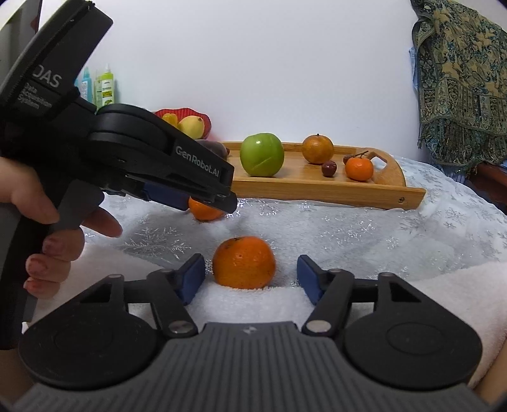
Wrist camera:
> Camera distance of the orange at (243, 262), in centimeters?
12.3 cm, roughly.
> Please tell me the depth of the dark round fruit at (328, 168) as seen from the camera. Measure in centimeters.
Depth: 30.6 cm.
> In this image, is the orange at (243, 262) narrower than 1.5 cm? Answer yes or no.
No.
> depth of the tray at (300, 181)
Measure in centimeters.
Close to 24.2 cm.
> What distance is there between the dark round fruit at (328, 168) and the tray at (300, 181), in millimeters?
87 mm
